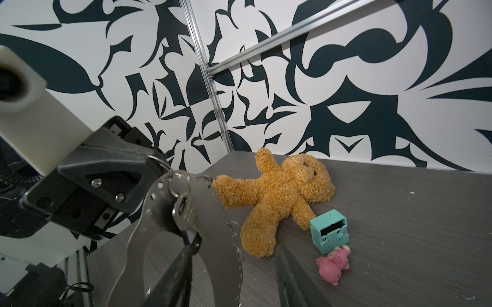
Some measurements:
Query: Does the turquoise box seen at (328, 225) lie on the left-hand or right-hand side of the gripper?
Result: right
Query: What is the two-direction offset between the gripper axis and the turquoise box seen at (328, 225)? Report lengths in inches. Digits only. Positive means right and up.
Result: [6.9, -6.4]
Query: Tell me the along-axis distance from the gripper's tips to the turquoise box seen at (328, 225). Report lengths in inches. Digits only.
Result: 6.5
